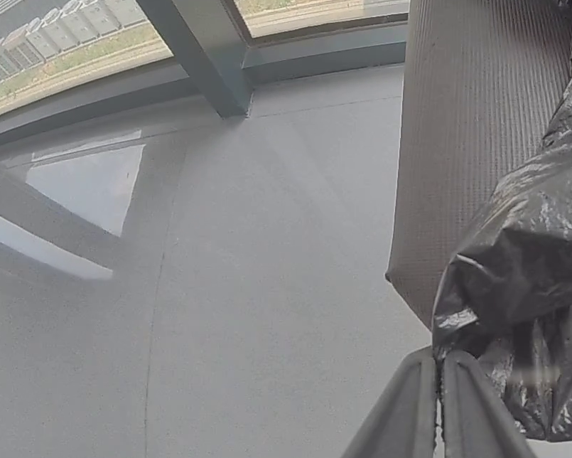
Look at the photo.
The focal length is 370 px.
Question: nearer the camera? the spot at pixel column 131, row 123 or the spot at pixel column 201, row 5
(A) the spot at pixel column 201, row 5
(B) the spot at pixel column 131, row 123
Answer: (A) the spot at pixel column 201, row 5

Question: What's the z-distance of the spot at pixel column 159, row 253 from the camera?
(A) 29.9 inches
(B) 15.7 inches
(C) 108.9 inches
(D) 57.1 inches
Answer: (A) 29.9 inches

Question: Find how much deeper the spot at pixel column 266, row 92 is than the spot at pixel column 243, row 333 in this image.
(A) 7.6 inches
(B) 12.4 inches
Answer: (A) 7.6 inches

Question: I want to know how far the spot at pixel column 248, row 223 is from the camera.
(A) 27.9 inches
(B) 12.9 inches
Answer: (A) 27.9 inches

